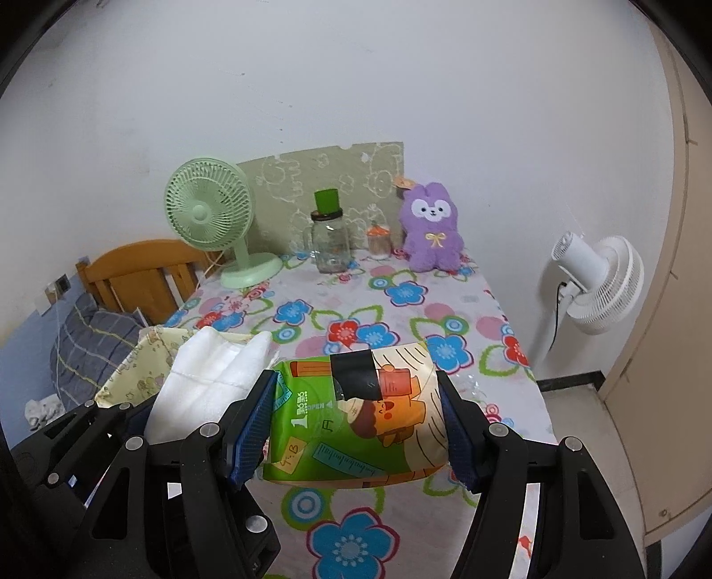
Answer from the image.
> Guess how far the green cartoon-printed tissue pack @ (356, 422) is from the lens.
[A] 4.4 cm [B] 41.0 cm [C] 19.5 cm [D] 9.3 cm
[D] 9.3 cm
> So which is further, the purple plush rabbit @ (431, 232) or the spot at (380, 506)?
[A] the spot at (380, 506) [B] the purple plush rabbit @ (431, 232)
[B] the purple plush rabbit @ (431, 232)
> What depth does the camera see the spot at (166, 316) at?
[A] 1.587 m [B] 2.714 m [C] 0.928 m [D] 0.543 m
[C] 0.928 m
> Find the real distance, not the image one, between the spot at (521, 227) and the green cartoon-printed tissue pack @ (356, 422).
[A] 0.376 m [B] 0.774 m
[B] 0.774 m
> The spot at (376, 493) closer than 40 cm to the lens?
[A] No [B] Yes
[B] Yes
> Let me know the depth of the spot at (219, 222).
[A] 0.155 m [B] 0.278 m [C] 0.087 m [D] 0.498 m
[D] 0.498 m
